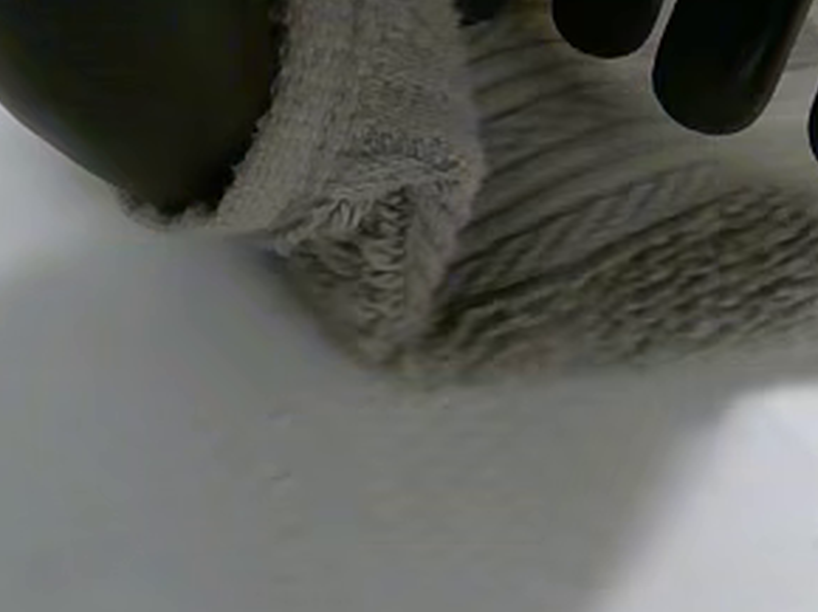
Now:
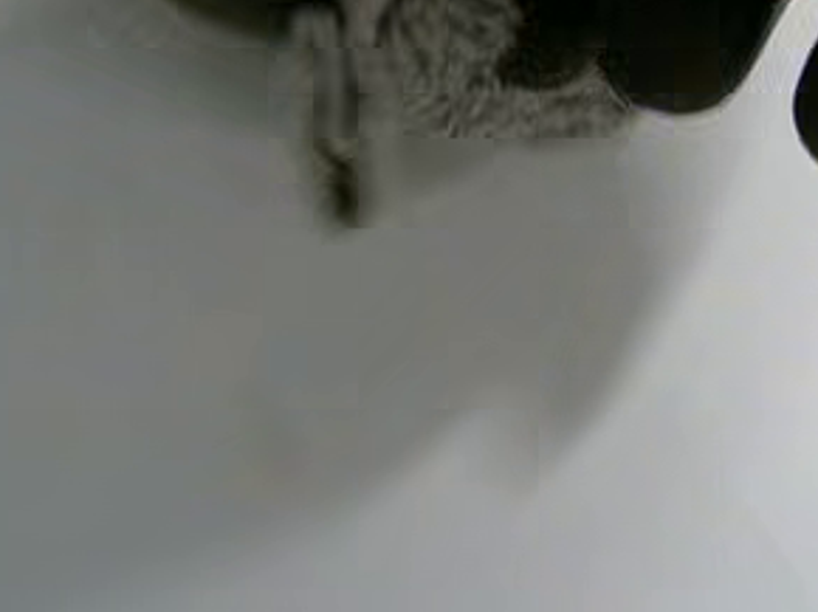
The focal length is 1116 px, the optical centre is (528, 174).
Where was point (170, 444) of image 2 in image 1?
out of view
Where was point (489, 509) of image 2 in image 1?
out of view
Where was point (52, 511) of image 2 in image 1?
out of view
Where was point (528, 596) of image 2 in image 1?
out of view
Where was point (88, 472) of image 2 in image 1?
out of view
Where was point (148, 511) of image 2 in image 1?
out of view
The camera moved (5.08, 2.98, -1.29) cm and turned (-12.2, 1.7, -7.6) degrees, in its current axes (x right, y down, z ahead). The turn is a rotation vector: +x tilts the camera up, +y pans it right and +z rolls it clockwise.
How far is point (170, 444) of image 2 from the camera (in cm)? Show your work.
Same point in image 1: out of view, so can't triangulate
Depth by eye ~ 12.2 cm
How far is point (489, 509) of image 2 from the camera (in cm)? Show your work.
Same point in image 1: out of view, so can't triangulate
Depth by eye ~ 14.1 cm
